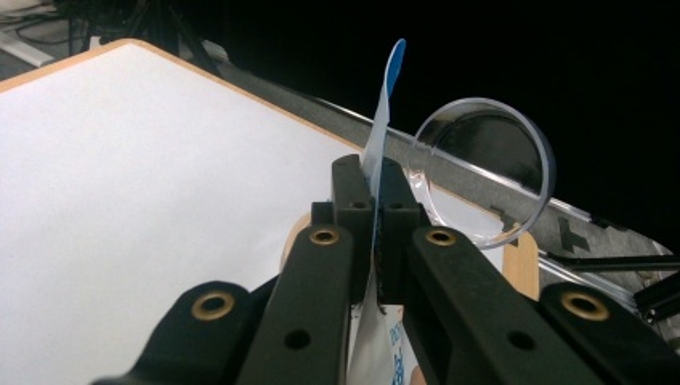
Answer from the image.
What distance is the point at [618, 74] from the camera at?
Approx. 40.6 inches
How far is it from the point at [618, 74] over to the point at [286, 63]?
Approx. 43.7 inches
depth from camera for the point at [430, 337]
Approx. 2.8 inches
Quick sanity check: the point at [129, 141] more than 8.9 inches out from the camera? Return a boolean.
True
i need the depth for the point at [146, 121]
Approx. 13.8 inches
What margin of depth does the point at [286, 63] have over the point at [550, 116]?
Approx. 8.0 inches
